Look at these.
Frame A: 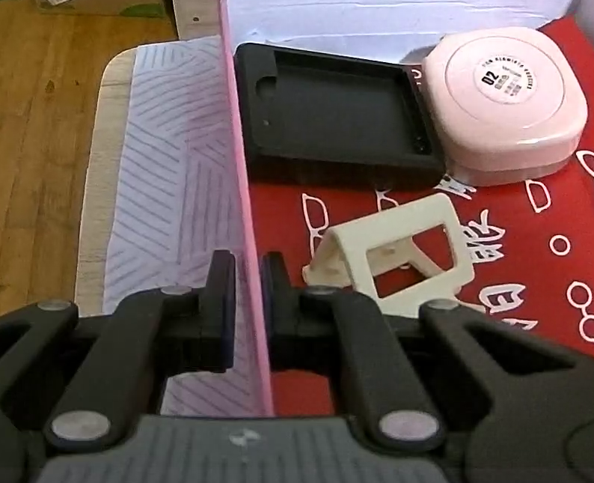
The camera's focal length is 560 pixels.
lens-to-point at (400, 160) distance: 22 cm.
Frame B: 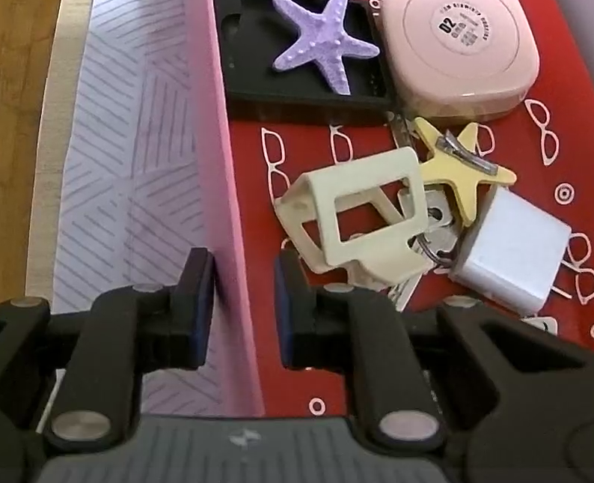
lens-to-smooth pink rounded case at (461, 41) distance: 23 cm.
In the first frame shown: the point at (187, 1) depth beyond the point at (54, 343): 105 cm.
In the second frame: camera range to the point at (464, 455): 6 cm.
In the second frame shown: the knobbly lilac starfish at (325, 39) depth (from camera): 22 cm.
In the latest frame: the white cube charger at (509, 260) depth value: 22 cm.
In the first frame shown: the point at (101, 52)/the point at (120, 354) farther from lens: The point at (101, 52).
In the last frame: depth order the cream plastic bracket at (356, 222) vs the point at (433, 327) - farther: The cream plastic bracket at (356, 222).
